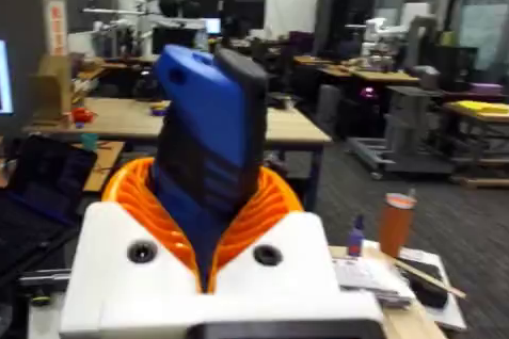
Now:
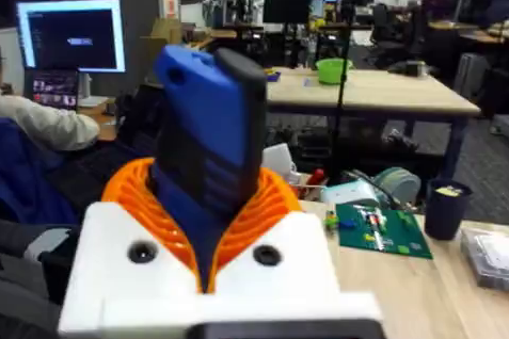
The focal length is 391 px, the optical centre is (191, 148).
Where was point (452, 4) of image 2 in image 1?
[311, 42]
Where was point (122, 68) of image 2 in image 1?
[8, 109]
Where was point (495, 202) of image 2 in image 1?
[350, 213]
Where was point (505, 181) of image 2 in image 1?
[357, 194]
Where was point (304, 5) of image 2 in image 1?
[189, 39]
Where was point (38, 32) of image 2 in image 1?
out of view
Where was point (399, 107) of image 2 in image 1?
[270, 138]
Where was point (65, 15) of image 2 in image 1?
out of view
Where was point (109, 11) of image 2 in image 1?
out of view
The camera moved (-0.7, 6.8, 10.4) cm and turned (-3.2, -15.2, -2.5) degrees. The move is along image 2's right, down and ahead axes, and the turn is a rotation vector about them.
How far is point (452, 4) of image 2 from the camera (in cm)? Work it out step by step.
Match in image 1: (311, 42)
Lens distortion: small
Without the rotation = (311, 42) rotated by (3.2, 15.2, 2.5) degrees = (448, 11)
Disparity in y = 11 - 4 = 7 px, too small to triangulate
Estimated depth: about 591.2 cm
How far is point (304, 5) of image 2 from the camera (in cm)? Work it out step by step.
Match in image 1: (189, 39)
Lens distortion: small
Without the rotation = (189, 39) rotated by (3.2, 15.2, 2.5) degrees = (302, 13)
Disparity in y = 13 - 5 = 8 px, too small to triangulate
Estimated depth: about 519.0 cm
